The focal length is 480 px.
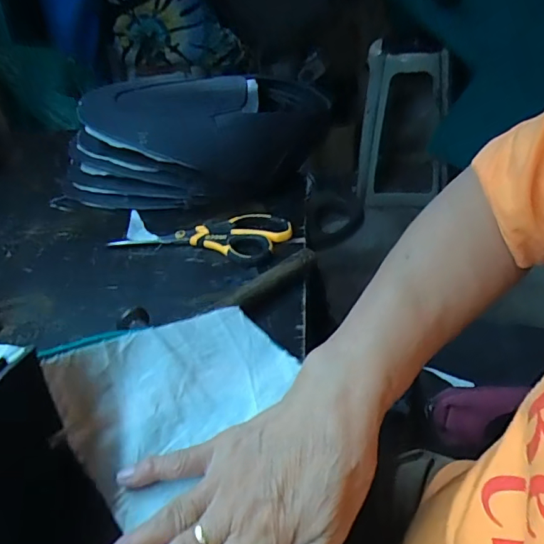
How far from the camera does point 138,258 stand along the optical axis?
529 millimetres

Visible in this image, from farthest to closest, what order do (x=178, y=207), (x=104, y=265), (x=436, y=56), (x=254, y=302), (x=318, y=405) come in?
(x=436, y=56), (x=178, y=207), (x=104, y=265), (x=254, y=302), (x=318, y=405)

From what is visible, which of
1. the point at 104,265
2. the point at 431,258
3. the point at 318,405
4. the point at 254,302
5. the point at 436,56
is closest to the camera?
the point at 318,405

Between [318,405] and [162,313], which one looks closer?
[318,405]

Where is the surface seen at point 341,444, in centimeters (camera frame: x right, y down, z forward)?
(3.7, 9.3, 26.0)

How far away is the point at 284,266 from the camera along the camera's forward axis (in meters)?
0.459

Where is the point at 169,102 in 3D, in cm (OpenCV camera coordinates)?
(-12.0, -19.9, 56.7)

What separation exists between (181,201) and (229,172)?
0.224 ft

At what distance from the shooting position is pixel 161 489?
288 millimetres

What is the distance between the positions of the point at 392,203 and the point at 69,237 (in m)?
1.459

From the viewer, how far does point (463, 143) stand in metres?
1.662

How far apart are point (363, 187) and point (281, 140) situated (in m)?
1.324

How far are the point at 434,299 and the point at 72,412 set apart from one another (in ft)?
0.768

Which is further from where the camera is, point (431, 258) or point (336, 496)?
point (431, 258)

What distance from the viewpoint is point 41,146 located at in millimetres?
768

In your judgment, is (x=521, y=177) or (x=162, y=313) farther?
(x=162, y=313)

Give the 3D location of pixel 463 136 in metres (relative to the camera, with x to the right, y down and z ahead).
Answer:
(0.652, -0.460, 1.648)

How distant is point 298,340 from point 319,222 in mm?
1371

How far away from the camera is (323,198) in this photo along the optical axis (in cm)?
181.7

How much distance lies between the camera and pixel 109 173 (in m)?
0.595

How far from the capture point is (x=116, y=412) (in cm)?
31.0

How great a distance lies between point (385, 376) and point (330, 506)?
76 mm

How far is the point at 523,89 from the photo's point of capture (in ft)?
5.395
